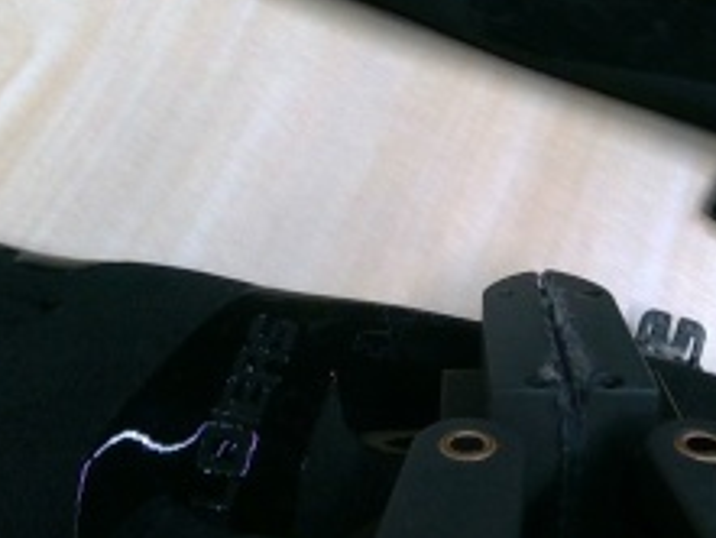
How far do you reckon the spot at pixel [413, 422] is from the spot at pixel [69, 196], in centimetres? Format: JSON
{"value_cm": 7.7}

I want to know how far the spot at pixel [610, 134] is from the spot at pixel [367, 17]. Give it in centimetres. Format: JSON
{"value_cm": 5.6}

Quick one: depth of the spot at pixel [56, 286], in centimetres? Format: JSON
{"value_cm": 10.2}

